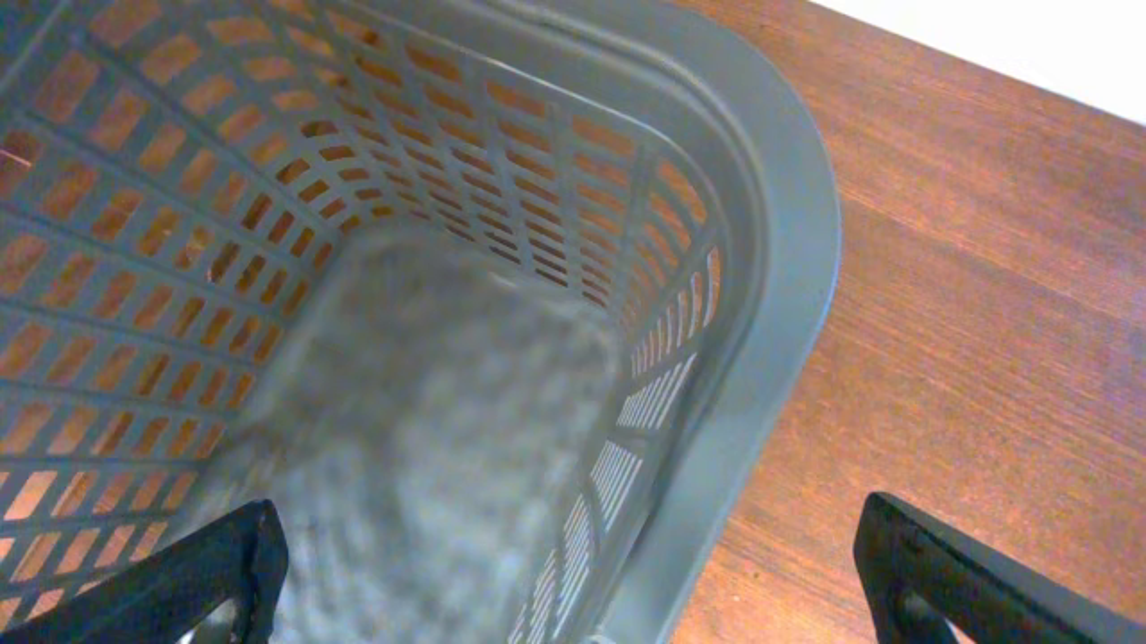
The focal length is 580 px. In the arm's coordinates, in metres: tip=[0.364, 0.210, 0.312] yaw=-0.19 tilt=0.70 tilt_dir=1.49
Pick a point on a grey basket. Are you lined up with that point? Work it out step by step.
Grey basket: pixel (770, 269)
Going straight down, the gripper lands at: (613, 481)
Gap right in the image ≈ 0.044 m
Gap up in the image ≈ 0.057 m
Image right, in the arm's axes = (cos(yaw), sin(yaw)) = (cos(-0.19), sin(-0.19)) = (0.982, -0.189)
Image up, in the arm's axes = (-sin(yaw), cos(yaw)) = (0.189, 0.982)
Move = gap right × image right + gap up × image up = 0.044 × (0.982, -0.189) + 0.057 × (0.189, 0.982) = (0.054, 0.048) m
Target = tip + move = (0.364, 0.210) + (0.054, 0.048) = (0.418, 0.258) m
Distance to move = √(0.054² + 0.048²) = 0.072 m
Lined up (within 0.02 m)? 0.072 ≥ 0.02, so no
